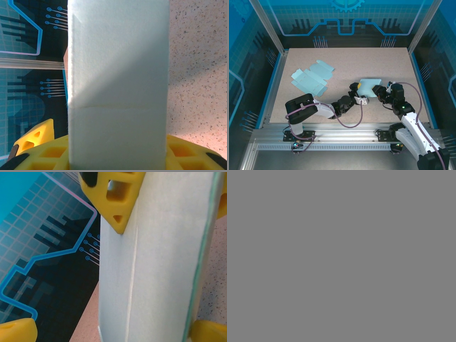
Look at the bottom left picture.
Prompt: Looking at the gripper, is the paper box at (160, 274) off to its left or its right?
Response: right

